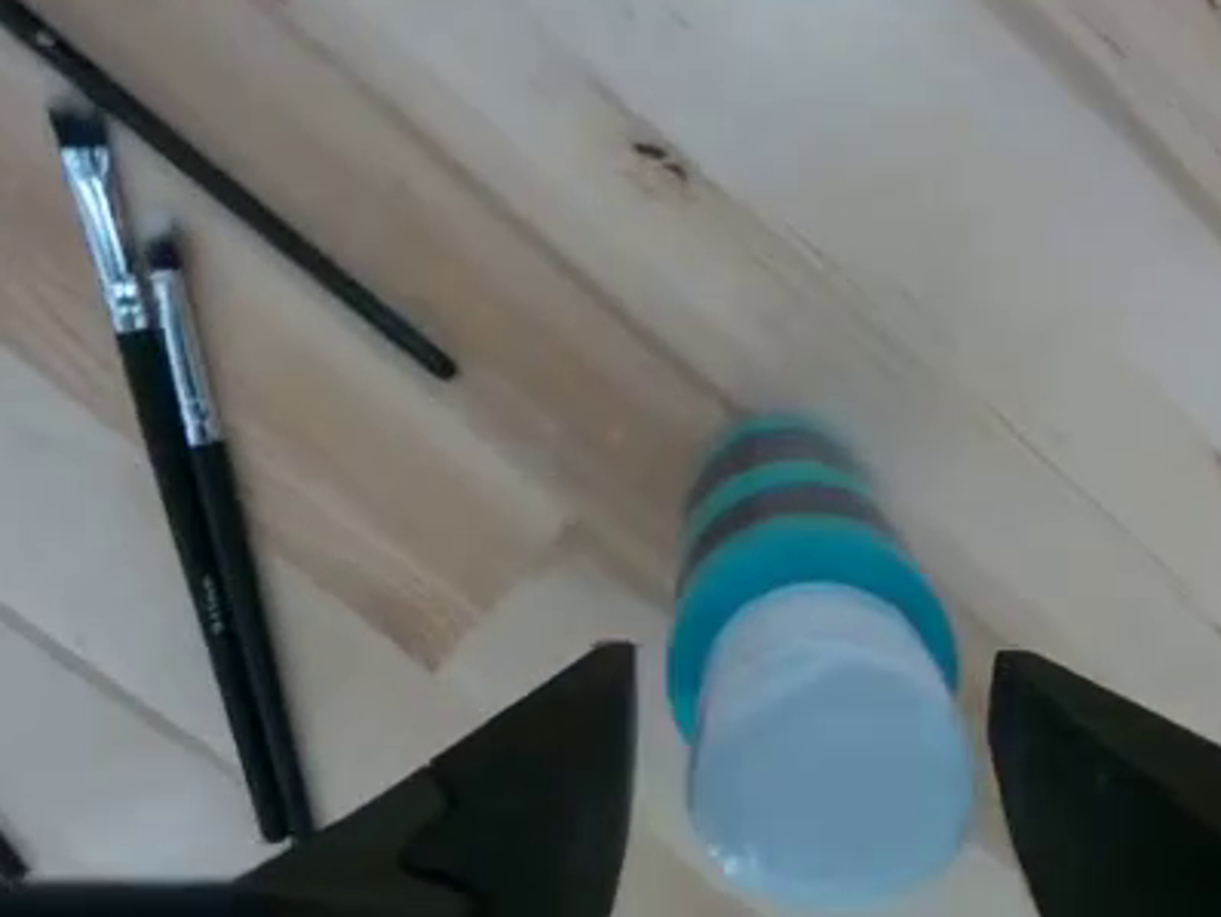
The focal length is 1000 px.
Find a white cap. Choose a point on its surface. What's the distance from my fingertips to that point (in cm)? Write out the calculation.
Where the fingertips would meet: pixel (823, 686), depth ≈ 10.9 cm
White cap: pixel (829, 762), depth ≈ 8.9 cm
Forward = object depth − fingertip depth = 8.9 − 10.9 = -2.0 cm
Right of the fingertips ≈ -0.1 cm
Down from the fingertips ≈ 0.4 cm
Total distance = √(forward² + right² + down²) = √((-2.0)² + (-0.1)² + 0.4²) = 2.0 cm
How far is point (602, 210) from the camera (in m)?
0.171
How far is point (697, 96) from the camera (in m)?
0.165
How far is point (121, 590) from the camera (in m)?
0.190
